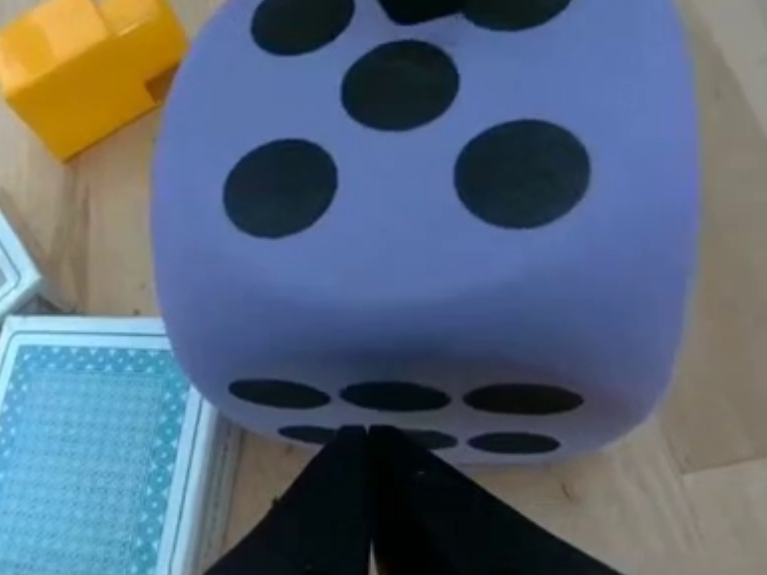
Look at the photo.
Query: Is a rightward move in the image the correct choice for getting from the teal card pack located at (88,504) to the purple die located at (425,174)?
Result: yes
Query: If the purple die located at (425,174) is ranked as more distant from the camera than the teal card pack, is that ranking wrong or correct?
Result: wrong
Query: To carry the teal card pack over to the purple die located at (425,174), should the arm head toward the left side of the frame?
Result: no
Query: To focus on the teal card pack instead of the purple die located at (425,174), should a photographer set the lens farther or nearer?
Result: farther
Query: Turn the image a quarter turn counterclockwise. Which of the purple die located at (425,174) or the teal card pack would then be further left?
Result: the purple die
